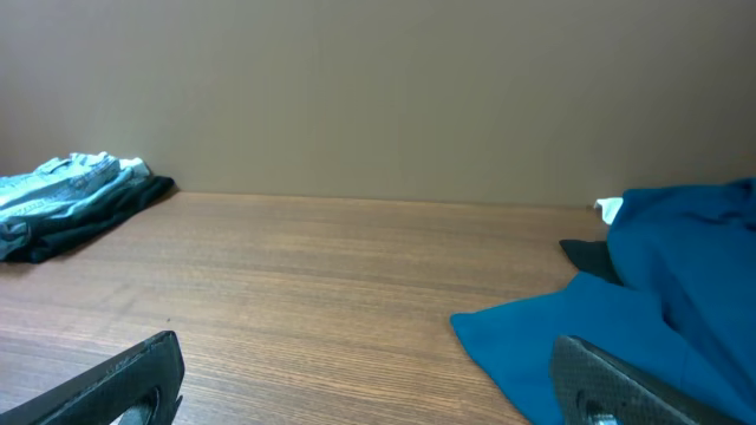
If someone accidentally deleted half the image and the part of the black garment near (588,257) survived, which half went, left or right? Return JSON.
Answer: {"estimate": "left"}
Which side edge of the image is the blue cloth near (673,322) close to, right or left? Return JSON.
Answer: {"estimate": "right"}
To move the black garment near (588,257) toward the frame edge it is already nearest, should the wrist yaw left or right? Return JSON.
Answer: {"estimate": "left"}
